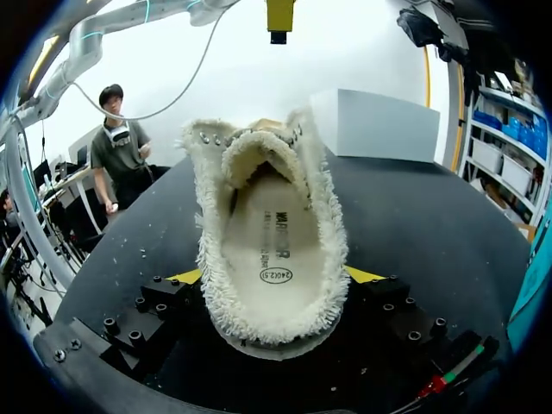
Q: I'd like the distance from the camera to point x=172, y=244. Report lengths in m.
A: roughly 0.147 m
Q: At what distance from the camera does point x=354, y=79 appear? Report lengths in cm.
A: roughly 119.3 cm
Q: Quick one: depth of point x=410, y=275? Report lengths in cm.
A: roughly 10.3 cm
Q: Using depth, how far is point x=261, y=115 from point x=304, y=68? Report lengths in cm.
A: roughly 54.1 cm
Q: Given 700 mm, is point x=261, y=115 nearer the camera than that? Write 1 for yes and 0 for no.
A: 0
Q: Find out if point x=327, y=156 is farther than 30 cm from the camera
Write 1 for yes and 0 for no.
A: 1
